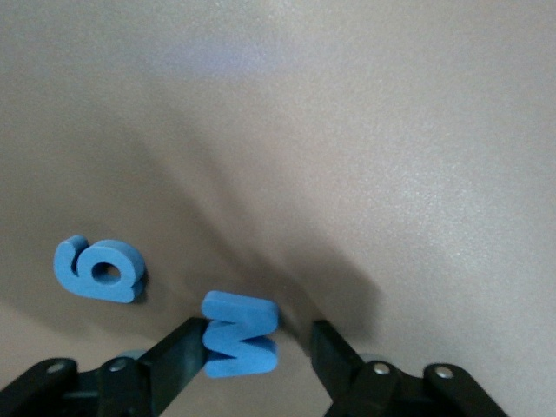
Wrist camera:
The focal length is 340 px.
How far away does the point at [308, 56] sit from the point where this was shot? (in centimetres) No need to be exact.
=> 12 centimetres
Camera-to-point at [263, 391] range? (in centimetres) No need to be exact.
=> 16 centimetres
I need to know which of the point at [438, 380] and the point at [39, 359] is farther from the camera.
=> The point at [39, 359]
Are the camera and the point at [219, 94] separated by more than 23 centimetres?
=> No
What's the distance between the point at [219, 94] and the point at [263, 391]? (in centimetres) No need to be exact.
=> 13 centimetres
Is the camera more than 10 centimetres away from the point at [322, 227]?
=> Yes
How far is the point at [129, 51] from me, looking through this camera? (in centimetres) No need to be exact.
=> 12 centimetres
